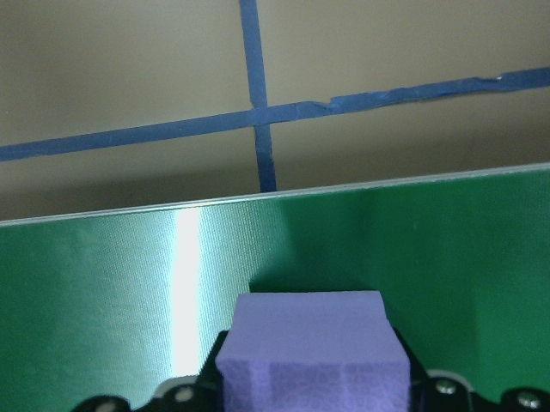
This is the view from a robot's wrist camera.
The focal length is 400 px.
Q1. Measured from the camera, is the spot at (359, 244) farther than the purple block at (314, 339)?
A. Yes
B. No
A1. A

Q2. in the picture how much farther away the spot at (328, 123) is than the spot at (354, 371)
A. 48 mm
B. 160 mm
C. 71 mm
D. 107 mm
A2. D

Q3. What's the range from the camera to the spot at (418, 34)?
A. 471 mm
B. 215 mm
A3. B

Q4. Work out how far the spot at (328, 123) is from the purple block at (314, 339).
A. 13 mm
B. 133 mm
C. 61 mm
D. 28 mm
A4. B

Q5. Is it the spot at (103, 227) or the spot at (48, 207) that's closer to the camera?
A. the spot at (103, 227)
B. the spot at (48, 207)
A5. A

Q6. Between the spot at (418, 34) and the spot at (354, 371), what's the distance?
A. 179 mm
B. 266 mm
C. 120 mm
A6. A

